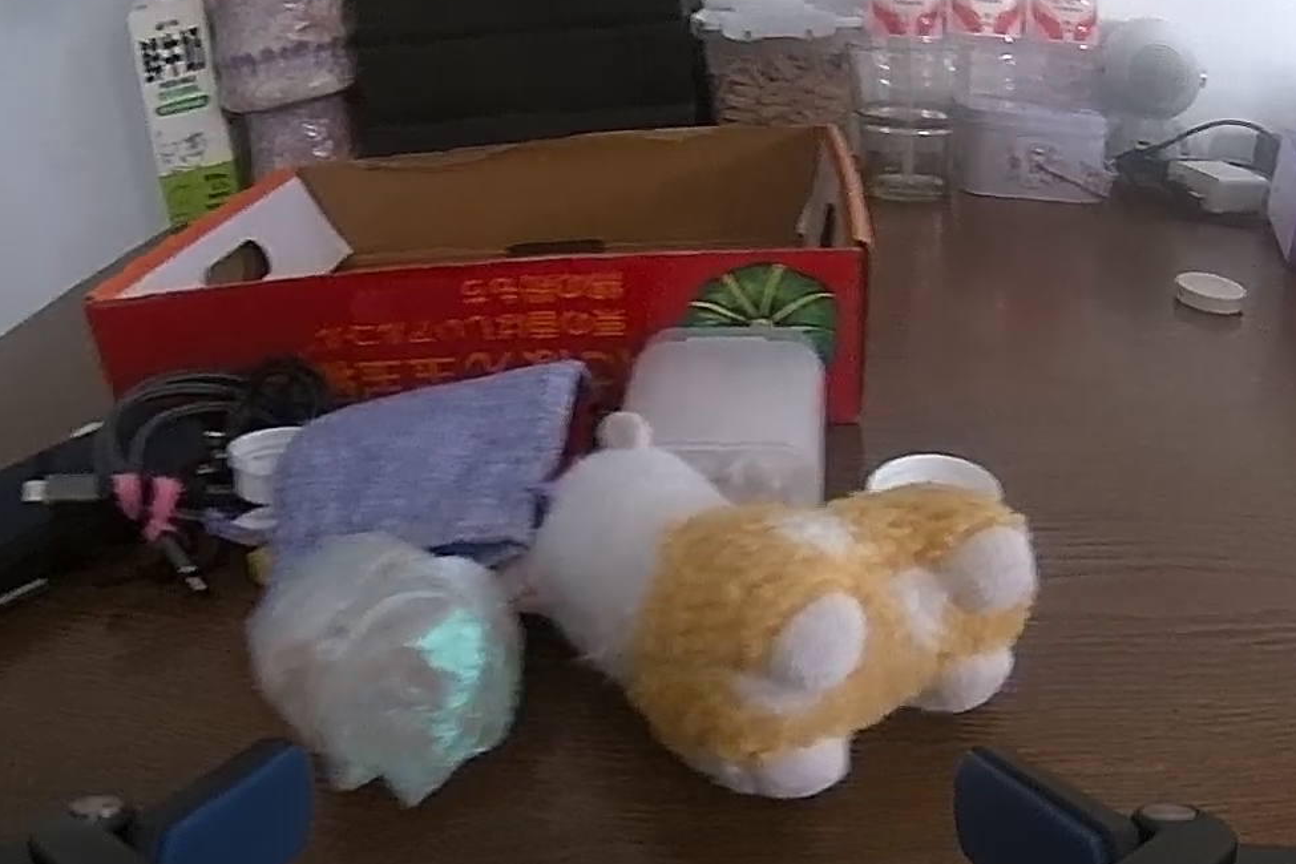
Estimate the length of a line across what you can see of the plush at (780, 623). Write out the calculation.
True size ≈ 12.5 cm
Opposite edges: (526, 567), (1009, 674)
Size in the image = sqrt((1009 - 526)^2 + (674 - 567)^2) = 495 px
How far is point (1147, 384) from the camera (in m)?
0.387
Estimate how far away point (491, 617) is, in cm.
22.1
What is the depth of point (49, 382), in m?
0.513
